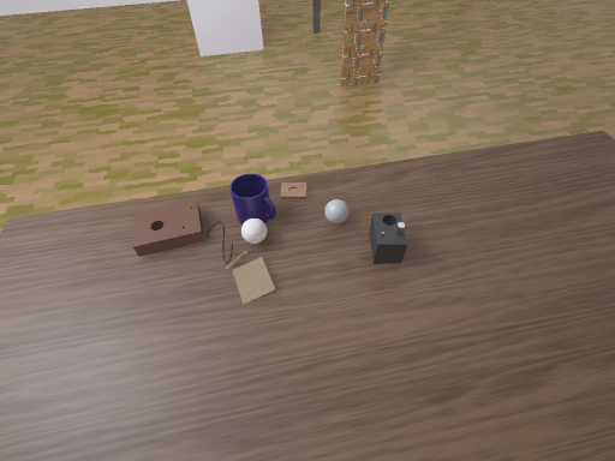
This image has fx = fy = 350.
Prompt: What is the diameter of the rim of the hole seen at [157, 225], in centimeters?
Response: 2.9 cm

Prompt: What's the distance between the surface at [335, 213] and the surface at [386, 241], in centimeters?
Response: 14.1 cm

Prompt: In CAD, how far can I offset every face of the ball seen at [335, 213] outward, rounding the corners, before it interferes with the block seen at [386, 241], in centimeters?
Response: 5.6 cm

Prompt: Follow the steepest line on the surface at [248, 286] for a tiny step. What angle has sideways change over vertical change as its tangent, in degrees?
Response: 80°

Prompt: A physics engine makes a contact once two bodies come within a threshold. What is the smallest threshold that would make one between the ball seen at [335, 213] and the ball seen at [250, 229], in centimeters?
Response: 13.9 cm

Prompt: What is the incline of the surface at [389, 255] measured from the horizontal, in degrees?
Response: 90°

